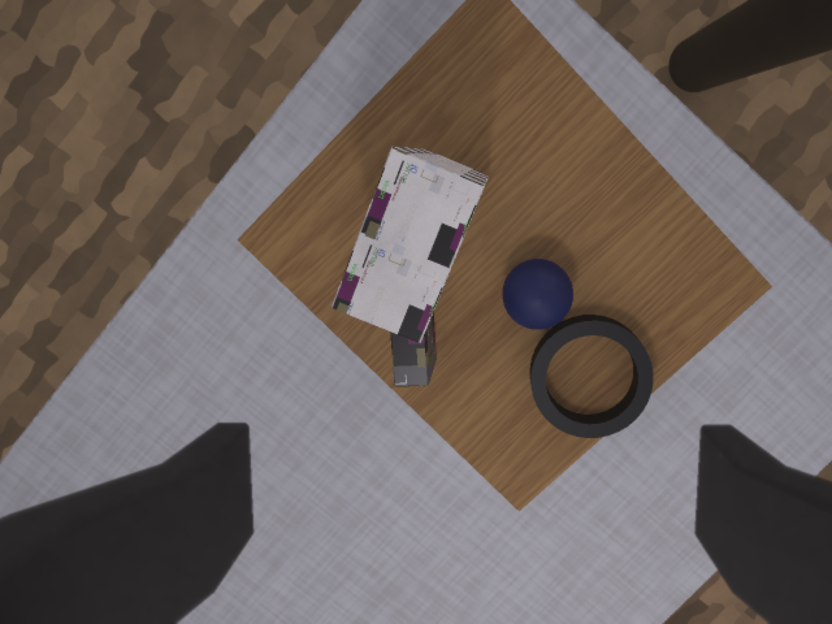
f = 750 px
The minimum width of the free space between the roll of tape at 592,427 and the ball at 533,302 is 0.8 centimeters.
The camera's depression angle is 77°.
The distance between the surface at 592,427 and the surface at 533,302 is 12.7 centimeters.
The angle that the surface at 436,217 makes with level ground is 0°.
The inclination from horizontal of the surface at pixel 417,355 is 1°.
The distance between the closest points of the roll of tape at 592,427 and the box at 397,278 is 9.3 centimeters.
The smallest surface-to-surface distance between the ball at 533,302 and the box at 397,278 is 4.3 centimeters.
